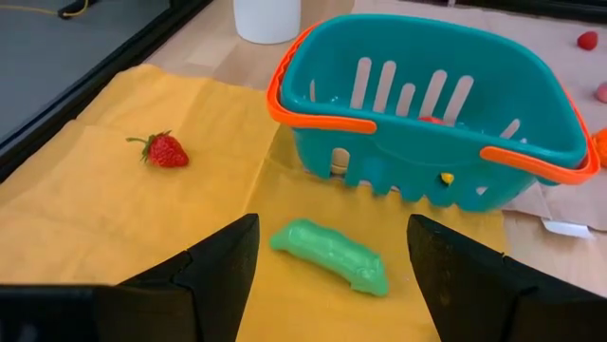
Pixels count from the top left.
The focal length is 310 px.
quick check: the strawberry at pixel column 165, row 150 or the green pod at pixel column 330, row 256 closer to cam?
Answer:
the green pod
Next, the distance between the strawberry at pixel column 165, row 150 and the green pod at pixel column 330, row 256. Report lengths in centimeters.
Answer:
17.2 cm
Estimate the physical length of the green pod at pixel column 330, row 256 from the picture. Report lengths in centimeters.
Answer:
8.2 cm
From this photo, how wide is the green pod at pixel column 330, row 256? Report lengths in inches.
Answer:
1.1 in
